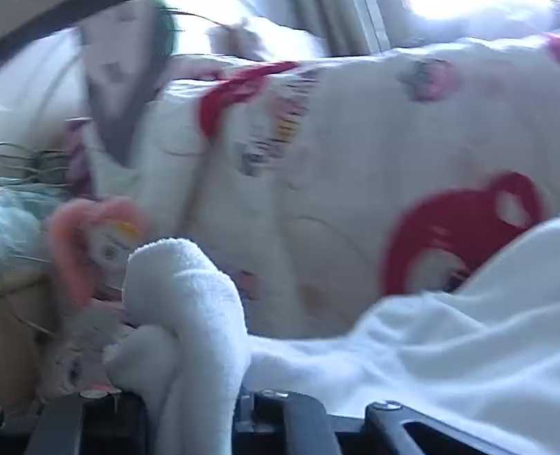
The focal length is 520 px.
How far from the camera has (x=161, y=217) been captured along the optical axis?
682 millimetres

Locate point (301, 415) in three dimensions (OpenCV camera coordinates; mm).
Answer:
(5, 36, 97)

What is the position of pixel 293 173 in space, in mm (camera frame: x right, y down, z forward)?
(18, -67, 641)

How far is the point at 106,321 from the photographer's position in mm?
586

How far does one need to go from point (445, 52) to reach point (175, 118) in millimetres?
379

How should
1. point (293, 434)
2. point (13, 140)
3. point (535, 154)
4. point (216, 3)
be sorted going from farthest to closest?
point (216, 3), point (13, 140), point (535, 154), point (293, 434)

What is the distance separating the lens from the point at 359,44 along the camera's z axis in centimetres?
226.5

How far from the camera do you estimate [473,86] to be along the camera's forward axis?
553mm

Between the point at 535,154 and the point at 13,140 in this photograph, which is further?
the point at 13,140

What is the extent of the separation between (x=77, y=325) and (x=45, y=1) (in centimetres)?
44.6

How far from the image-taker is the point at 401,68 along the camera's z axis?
1.993 feet

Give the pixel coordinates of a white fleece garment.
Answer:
(483, 369)

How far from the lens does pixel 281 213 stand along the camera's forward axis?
2.095ft

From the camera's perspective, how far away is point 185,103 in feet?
2.362

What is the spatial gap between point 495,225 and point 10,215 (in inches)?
23.78

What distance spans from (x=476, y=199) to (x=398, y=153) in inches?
4.17

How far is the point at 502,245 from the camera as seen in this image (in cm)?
52.5

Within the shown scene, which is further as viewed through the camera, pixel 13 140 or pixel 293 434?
pixel 13 140
